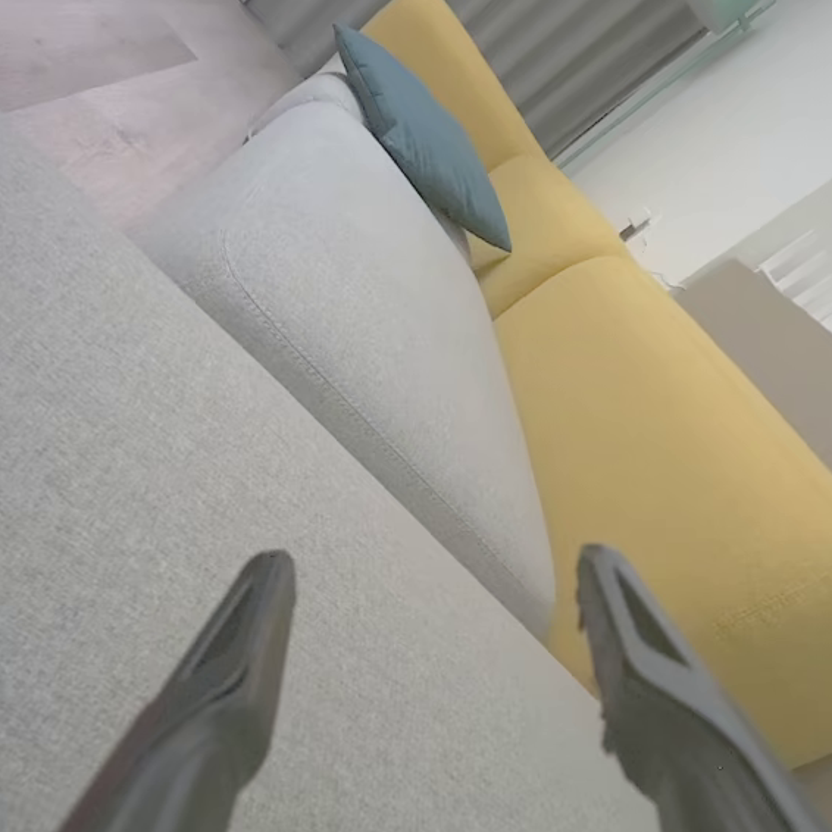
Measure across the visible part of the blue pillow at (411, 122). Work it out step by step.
Physical size ≈ 66.2 cm
Opposite edges: (336, 25), (509, 249)
Apparent size = √((509 - 336)² + (249 - 25)²) = 283 px
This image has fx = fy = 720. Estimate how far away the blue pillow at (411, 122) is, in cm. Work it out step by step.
Depth = focal length × physical size / apparent size = 720 × 66.2 / 283 = 168.4 cm
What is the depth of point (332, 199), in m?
0.880
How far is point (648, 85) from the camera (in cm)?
332.2
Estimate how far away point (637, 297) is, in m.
1.388
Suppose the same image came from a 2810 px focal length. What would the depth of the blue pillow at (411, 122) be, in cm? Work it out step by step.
Depth = focal length × physical size / apparent size = 2810 × 66.2 / 283 = 657.3 cm
